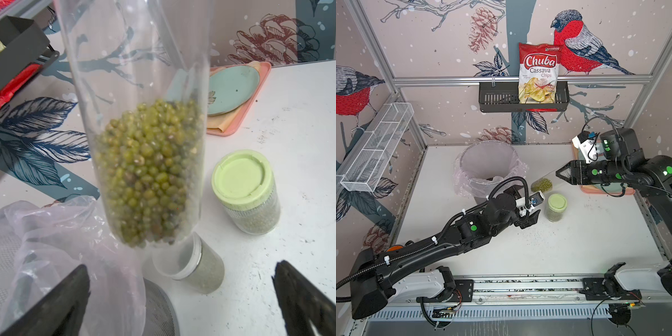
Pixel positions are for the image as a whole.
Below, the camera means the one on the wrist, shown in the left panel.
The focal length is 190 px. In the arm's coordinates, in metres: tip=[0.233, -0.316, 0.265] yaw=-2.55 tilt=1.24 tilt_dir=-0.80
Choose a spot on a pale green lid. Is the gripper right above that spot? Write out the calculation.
Pale green lid: at (246, 191)
Spot straight below the gripper: (264, 317)
Error right in the picture: about 0.031 m (as if seen from straight overhead; perspective puts the point's pixel left of the landing spot)
Error up in the picture: about 0.109 m
Picture right, in the arm's axes = (cos(yaw), sin(yaw)) = (cos(-2.55), sin(-2.55)) = (-0.830, -0.558)
Picture up, in the arm's axes = (-sin(yaw), cos(yaw)) = (0.558, -0.830)
Move = error right * picture right + error up * picture up = 0.031 * (-0.830, -0.558) + 0.109 * (0.558, -0.830) = (0.035, -0.108) m
Goal = tip + move = (0.233, -0.316) + (0.035, -0.108) = (0.268, -0.424) m
Length of the move = sqrt(0.035^2 + (-0.108)^2) = 0.114 m
Lined up (within 0.02 m)? 0.114 >= 0.02, so no
